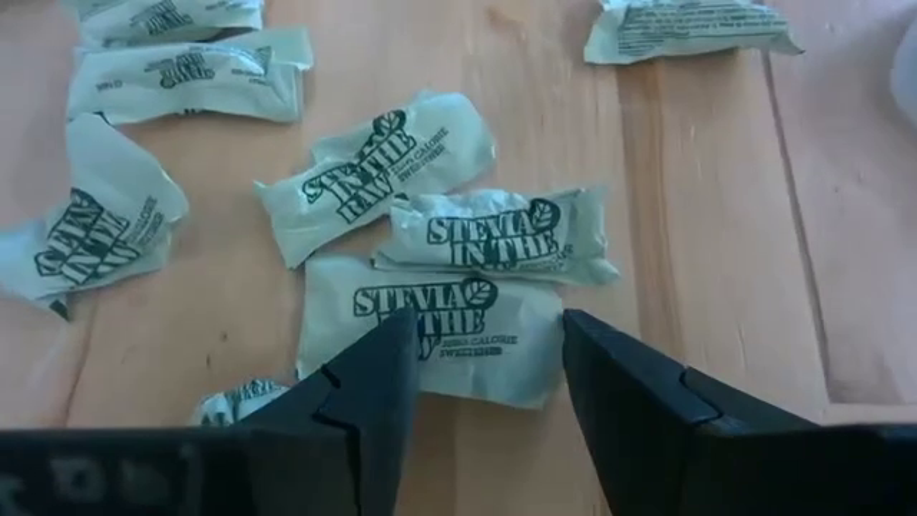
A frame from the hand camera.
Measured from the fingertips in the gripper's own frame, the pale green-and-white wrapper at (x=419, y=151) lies 2.0 cm to the left, 3.9 cm up and 2.2 cm forward.
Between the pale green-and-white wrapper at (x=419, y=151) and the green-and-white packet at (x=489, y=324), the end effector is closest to the green-and-white packet.
